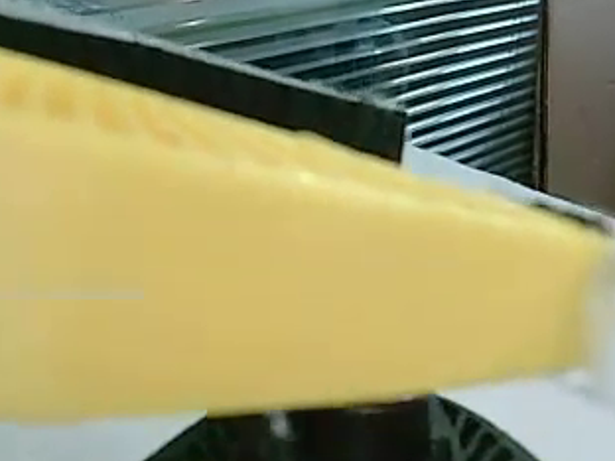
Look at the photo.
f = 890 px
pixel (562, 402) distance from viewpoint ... 0.346m
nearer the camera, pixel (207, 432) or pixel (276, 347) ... pixel (276, 347)
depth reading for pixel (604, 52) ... 1.356m
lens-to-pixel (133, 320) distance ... 0.072m
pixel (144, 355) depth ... 0.073m
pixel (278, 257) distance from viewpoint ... 0.077m
